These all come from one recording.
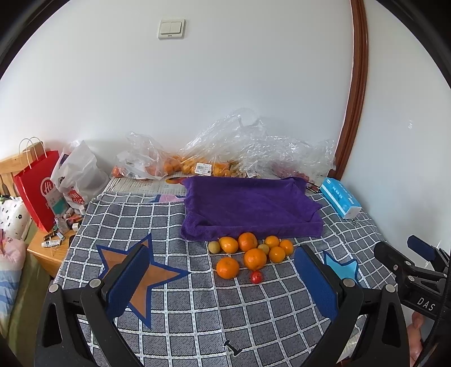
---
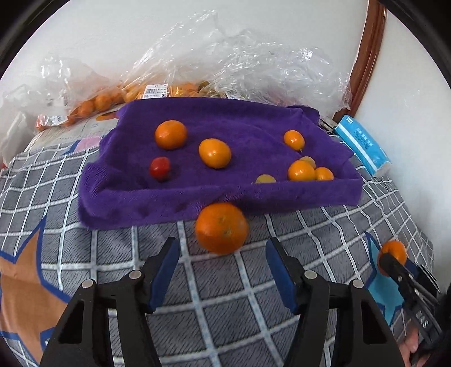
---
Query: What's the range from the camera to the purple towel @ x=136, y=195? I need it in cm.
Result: 11.6 cm
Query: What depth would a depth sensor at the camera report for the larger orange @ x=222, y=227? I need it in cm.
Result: 12.2 cm
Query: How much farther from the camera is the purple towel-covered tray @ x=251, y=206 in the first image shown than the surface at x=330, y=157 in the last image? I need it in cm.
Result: 22.3 cm
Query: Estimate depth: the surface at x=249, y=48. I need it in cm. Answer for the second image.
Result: 25.3 cm
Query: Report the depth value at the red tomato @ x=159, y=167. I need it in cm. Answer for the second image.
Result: 15.6 cm
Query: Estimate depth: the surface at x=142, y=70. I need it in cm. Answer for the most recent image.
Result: 25.9 cm
